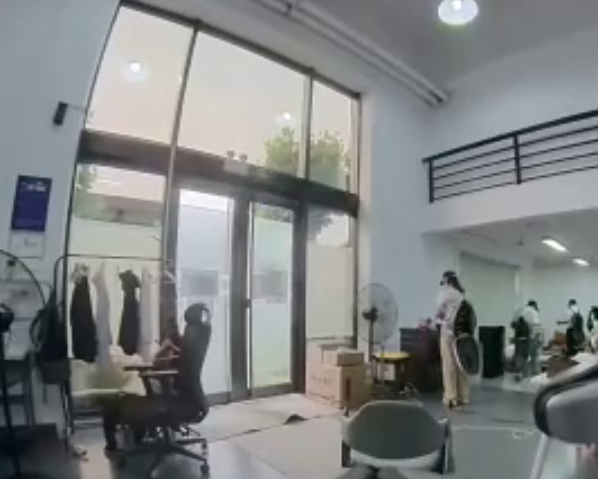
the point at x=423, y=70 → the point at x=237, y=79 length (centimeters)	309
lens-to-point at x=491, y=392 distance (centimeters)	369
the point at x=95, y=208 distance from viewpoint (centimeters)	313
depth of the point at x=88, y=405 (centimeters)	280
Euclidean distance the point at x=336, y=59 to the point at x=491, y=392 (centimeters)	512
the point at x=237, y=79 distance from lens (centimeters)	420
